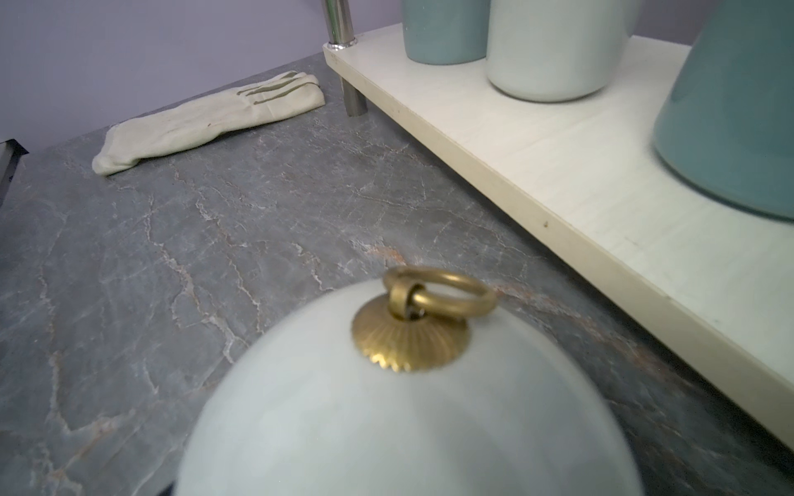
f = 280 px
Operator: What's the remaining forward stroke to the cream glove at (163,133)?
[A] 1930 millimeters
[B] 264 millimeters
[C] 994 millimeters
[D] 512 millimeters
Robot: B
Operator: Does the robot need to move its hand up or down, as its camera sees things, to point at the cream glove at (163,133)?
[A] down
[B] up
Robot: B
Operator: In order to align with the cream glove at (163,133), should the arm translate left or right?
[A] right
[B] left
Robot: B
